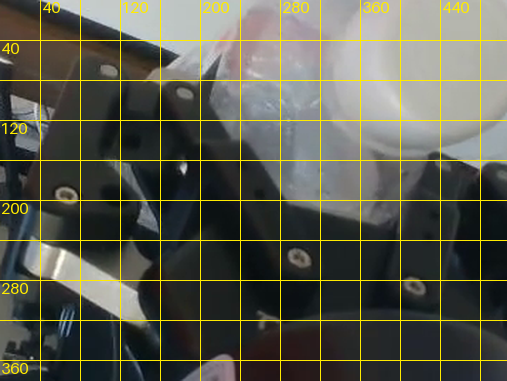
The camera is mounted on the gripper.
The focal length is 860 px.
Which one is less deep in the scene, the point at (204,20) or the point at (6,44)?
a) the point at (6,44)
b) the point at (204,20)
b
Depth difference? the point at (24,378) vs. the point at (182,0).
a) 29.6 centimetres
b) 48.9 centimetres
b
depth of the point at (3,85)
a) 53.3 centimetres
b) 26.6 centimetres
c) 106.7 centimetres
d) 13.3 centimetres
c
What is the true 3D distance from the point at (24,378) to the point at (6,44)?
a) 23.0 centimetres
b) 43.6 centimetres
b
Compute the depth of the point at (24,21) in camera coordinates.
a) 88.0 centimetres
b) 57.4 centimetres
a
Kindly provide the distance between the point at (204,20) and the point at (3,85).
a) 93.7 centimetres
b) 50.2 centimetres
b
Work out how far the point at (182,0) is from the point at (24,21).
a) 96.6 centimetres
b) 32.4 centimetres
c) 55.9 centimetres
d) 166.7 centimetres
b
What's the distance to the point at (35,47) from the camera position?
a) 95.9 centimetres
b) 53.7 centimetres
a
